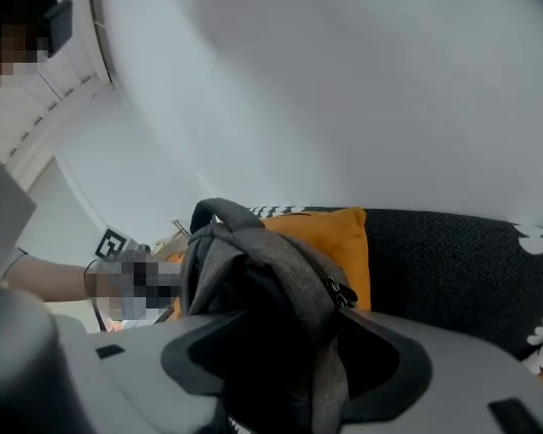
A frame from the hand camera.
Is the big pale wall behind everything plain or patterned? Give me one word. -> Plain
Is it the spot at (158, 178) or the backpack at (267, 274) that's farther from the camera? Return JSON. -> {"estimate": "spot at (158, 178)"}
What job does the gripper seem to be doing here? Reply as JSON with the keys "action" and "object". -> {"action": "gripping or handling", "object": "grey and black fabric item with straps"}
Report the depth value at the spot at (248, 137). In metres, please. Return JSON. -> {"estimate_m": 0.345}
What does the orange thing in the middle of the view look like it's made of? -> It looks like it's made of soft fabric.
